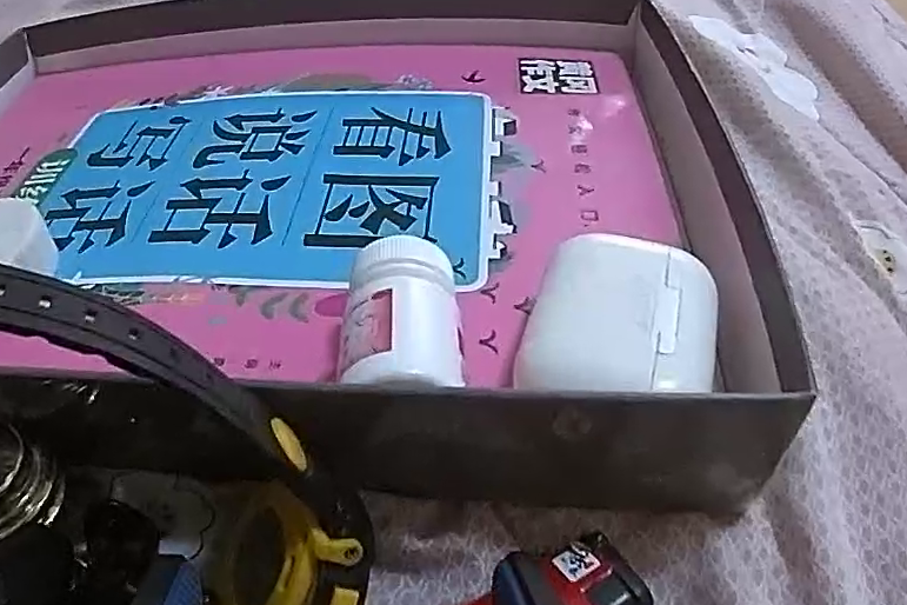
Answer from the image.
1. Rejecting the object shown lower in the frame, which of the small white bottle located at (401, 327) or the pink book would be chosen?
the pink book
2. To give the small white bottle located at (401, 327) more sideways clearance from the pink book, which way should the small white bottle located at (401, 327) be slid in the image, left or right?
left
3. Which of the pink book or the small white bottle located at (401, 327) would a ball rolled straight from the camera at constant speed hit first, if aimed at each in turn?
the small white bottle
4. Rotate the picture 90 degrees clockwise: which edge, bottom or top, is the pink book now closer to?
bottom
